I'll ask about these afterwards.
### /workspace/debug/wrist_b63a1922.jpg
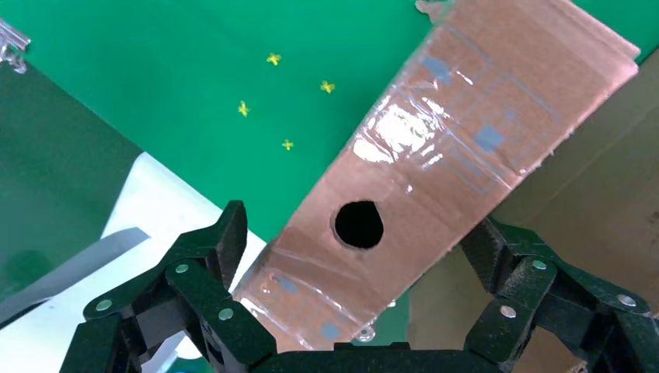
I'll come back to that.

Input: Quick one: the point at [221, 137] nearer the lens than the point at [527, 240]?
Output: No.
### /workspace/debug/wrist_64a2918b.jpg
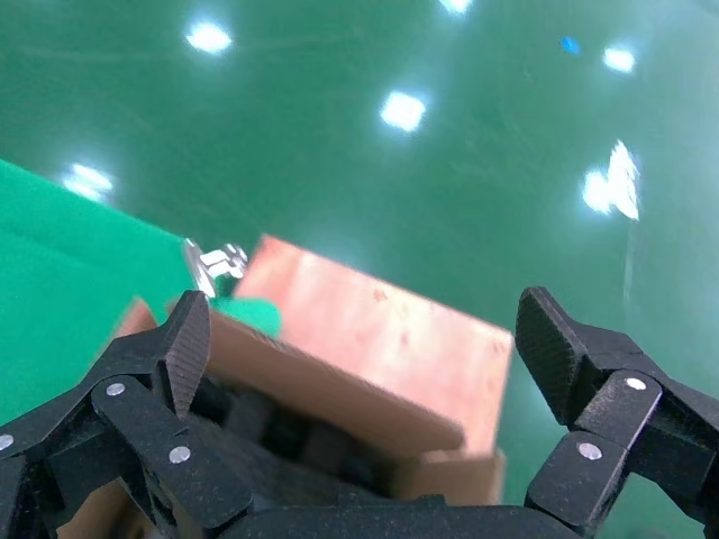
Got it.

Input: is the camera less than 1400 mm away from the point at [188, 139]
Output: Yes.
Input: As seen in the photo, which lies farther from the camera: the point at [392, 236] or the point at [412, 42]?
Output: The point at [412, 42].
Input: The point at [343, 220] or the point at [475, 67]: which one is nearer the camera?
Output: The point at [343, 220].
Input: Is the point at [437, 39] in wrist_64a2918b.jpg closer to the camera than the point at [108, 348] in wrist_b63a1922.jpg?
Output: No.
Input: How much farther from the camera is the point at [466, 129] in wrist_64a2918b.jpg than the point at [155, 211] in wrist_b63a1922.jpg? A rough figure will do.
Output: 243 mm.
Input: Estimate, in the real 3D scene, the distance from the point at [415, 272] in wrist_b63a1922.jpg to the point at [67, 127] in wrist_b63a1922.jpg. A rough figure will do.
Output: Roughly 489 mm.
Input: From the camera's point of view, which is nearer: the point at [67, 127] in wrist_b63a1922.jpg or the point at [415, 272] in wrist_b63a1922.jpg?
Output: The point at [415, 272] in wrist_b63a1922.jpg.
